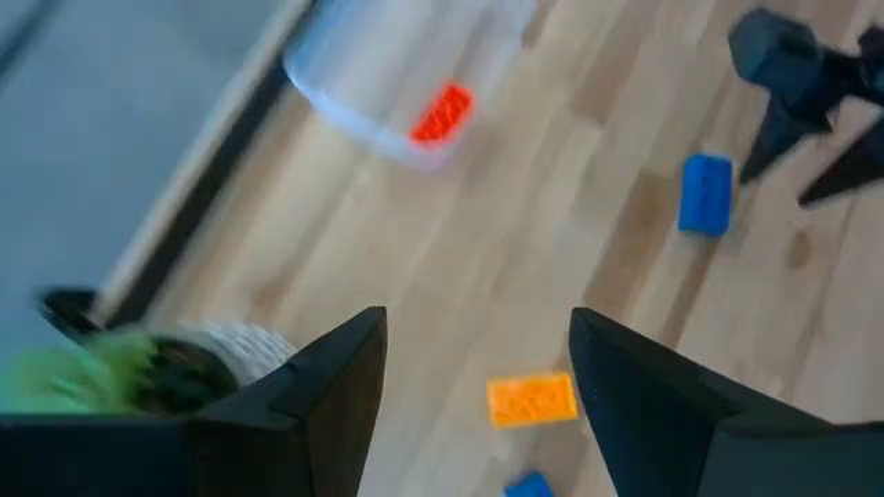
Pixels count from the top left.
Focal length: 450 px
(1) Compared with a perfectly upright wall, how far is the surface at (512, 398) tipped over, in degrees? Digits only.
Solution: 87
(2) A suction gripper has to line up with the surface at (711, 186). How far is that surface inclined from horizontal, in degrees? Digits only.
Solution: 2
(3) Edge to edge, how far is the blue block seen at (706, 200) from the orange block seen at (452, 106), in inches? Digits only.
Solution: 7.4
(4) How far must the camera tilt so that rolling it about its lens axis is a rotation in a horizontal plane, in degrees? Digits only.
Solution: 11
